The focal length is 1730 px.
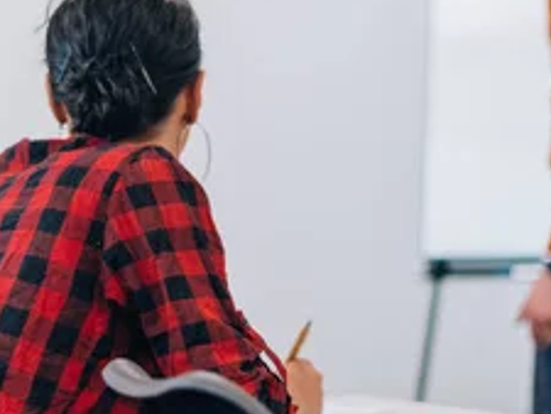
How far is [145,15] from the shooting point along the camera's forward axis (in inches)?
69.7

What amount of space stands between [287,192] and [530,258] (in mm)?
607

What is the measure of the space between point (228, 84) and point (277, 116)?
5.5 inches

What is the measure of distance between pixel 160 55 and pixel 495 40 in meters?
1.98

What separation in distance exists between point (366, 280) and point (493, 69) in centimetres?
63

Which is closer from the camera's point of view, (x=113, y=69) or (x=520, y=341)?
(x=113, y=69)

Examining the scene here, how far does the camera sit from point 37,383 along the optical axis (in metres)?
1.59

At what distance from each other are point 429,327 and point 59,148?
6.45 feet

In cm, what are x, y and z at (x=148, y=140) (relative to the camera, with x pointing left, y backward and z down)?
(13, -181, -7)

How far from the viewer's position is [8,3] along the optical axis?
3641mm

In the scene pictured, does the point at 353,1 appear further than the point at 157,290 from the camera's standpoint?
Yes

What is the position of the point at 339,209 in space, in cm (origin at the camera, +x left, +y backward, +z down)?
(-15, -398, 1)

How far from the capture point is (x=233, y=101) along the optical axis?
387 centimetres

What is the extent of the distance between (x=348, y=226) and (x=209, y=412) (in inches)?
109

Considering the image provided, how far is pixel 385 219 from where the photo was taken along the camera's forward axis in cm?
403

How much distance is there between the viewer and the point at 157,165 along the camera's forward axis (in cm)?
163

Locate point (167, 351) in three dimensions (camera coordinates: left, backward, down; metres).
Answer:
(0.10, -1.58, 0.13)

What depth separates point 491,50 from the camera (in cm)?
366

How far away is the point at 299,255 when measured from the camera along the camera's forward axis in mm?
3939

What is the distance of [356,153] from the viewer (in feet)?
13.1
